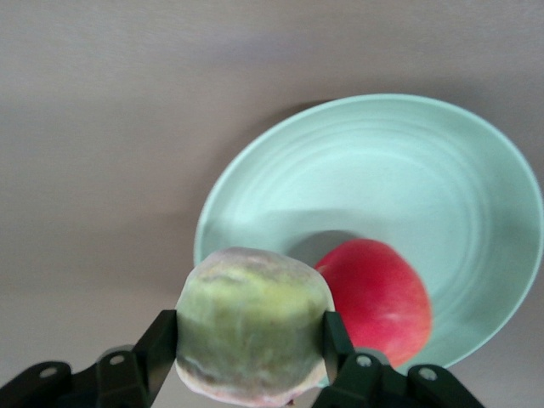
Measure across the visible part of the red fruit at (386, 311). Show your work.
True size ≈ 8.0 cm
Endpoints: (351, 240), (410, 358)
Apparent size = √((410 − 351)² + (358 − 240)²) = 132 px
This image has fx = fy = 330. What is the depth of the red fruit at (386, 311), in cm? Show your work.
Depth = focal length × true size / apparent size = 330 × 8.0 / 132 = 20.0 cm
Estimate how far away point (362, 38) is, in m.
0.19
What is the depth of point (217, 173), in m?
0.23
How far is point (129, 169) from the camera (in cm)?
22.4
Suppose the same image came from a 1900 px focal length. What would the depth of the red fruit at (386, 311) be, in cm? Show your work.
Depth = focal length × true size / apparent size = 1900 × 8.0 / 132 = 115.2 cm
